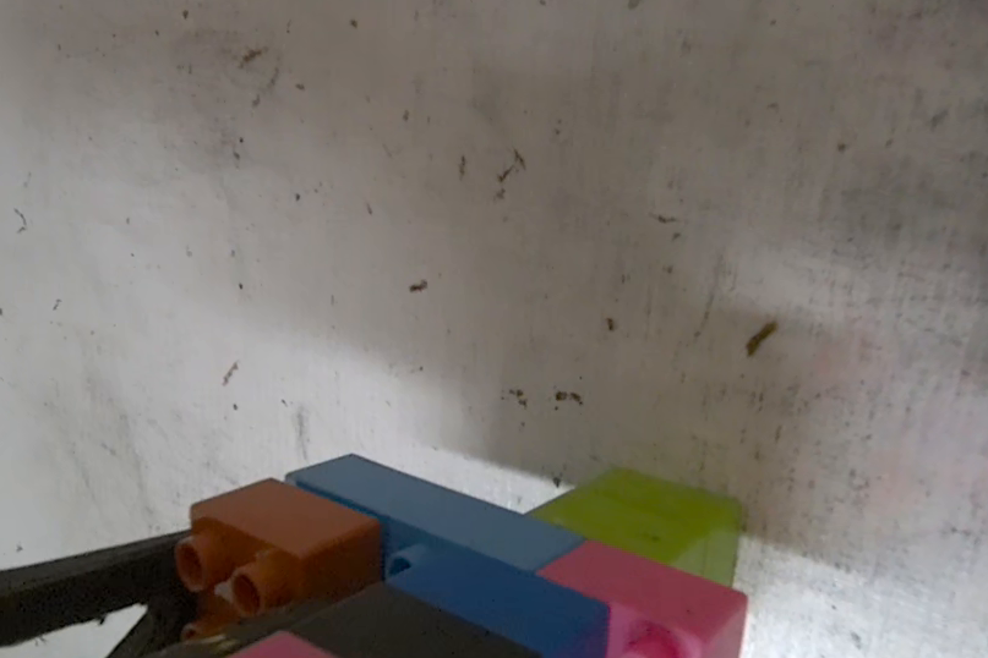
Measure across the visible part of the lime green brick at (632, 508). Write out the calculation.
True span ≈ 3.7 cm
Endpoints: (571, 488), (738, 544)
Span in the image = sqrt((738 - 571)^2 + (544 - 488)^2) = 176 px
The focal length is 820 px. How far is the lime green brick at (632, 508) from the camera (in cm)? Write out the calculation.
Distance = focal length * true span / span in the image = 820 * 3.7 / 176 = 17.2 cm
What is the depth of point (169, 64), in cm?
24.3
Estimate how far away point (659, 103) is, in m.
0.168
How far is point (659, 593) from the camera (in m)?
0.137
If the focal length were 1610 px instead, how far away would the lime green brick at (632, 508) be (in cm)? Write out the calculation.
Distance = focal length * true span / span in the image = 1610 * 3.7 / 176 = 33.8 cm
